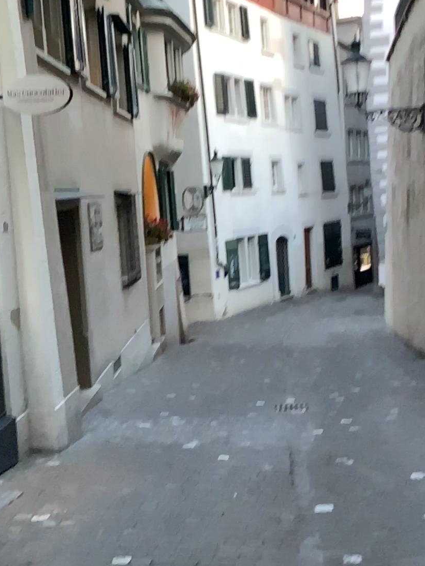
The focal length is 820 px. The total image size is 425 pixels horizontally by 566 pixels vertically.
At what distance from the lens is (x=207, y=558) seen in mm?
3902

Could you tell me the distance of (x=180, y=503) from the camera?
4776 millimetres

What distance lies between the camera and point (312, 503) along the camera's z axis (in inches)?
184

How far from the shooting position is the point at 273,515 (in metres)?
4.51
